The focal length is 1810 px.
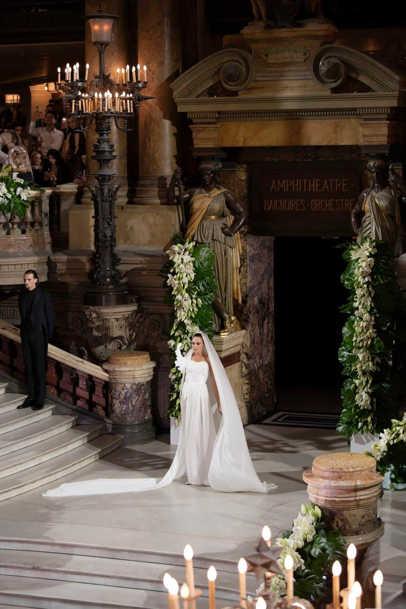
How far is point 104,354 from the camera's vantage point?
72.8ft

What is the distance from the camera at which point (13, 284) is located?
21838 mm

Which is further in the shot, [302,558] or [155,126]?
[155,126]

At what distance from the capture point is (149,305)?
73.6 feet

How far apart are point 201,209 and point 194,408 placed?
371 cm

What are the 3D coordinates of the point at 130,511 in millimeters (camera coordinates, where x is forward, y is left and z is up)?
(16844, 679, -1931)

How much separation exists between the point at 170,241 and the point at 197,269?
1946mm

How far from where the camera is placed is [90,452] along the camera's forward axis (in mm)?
19711

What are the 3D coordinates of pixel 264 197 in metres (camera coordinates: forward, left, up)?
(22.26, -0.76, 1.32)

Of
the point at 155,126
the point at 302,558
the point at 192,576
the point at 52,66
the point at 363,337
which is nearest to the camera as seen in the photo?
the point at 192,576

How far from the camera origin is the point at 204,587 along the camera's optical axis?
46.9 ft

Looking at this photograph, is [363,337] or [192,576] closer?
[192,576]

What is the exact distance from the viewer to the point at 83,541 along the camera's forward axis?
15365mm

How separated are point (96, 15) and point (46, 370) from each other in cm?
423

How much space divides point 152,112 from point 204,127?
1.13m

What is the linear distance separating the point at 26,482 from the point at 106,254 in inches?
167

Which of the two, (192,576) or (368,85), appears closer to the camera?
(192,576)

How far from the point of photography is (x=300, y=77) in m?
20.9

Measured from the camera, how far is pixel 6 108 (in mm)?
26555

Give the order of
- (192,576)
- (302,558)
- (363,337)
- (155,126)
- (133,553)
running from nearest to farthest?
1. (192,576)
2. (302,558)
3. (133,553)
4. (363,337)
5. (155,126)

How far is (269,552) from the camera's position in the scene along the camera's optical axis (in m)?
6.28

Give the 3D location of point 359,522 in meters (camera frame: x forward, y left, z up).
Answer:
(12.52, -1.08, -1.51)

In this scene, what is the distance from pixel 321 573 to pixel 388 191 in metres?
8.46
